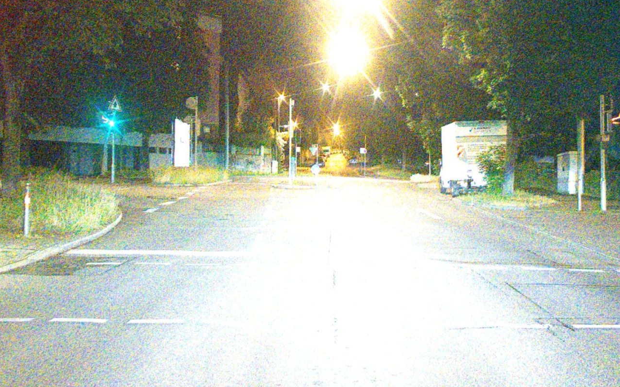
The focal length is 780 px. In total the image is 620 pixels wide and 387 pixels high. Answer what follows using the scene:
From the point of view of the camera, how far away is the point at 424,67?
4671 cm

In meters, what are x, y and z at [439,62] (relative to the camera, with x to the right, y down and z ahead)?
(7.17, -6.94, 42.55)

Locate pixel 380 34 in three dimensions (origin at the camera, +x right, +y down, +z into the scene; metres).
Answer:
(4.09, -8.82, 44.85)

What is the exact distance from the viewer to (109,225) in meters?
16.5

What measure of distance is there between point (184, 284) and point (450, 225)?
10.1 metres

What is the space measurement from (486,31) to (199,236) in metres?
14.3

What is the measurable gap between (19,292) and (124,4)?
13.5 metres

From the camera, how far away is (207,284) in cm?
982

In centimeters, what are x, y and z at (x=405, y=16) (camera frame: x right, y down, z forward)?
(532, -941, 4283)

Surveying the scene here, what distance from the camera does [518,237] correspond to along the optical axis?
53.1 ft

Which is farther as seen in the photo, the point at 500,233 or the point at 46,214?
the point at 500,233

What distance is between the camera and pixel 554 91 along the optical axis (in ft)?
88.4

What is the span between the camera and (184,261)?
11.9m

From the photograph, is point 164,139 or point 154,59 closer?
point 154,59

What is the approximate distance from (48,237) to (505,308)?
871 cm

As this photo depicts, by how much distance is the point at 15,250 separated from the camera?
490 inches

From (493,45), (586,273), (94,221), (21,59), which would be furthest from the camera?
(493,45)

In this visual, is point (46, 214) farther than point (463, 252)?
Yes

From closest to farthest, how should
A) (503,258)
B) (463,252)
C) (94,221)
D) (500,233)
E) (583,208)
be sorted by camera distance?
(503,258) → (463,252) → (94,221) → (500,233) → (583,208)

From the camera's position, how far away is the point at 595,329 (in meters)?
7.17

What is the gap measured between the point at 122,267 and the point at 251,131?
65.8 m

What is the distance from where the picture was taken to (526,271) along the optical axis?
10.8m

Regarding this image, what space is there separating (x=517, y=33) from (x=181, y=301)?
19.6 metres
